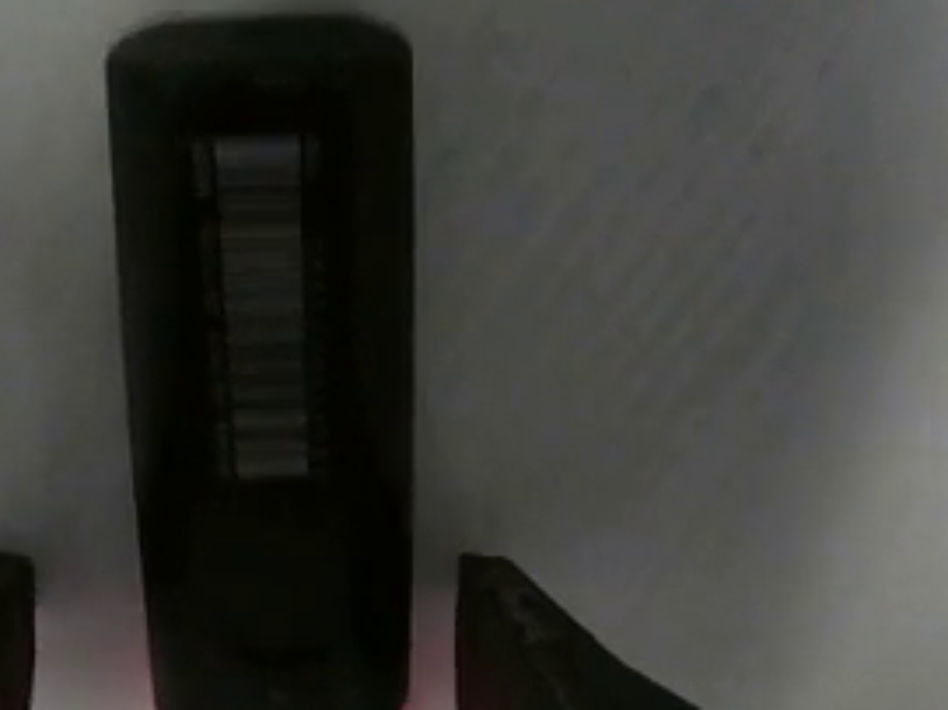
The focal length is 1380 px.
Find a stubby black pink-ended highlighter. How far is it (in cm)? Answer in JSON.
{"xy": [264, 180], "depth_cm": 11.0}
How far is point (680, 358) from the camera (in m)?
0.135
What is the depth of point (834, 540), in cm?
15.1
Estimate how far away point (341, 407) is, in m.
0.123
